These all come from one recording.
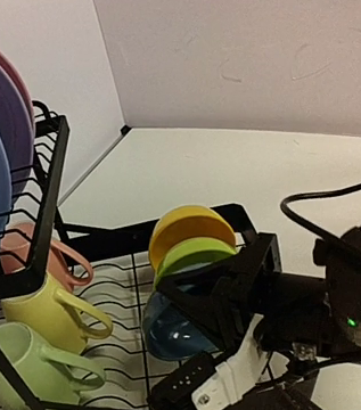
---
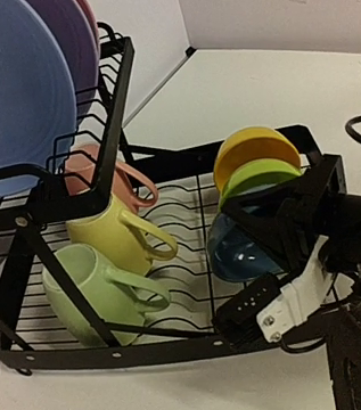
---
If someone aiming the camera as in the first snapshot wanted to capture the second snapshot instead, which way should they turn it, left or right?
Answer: left
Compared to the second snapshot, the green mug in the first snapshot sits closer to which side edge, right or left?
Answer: left
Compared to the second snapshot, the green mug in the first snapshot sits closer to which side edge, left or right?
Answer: left
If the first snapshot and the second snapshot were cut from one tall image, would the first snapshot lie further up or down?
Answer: up
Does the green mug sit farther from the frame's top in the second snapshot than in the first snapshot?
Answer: no
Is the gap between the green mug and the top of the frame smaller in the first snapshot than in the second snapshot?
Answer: no
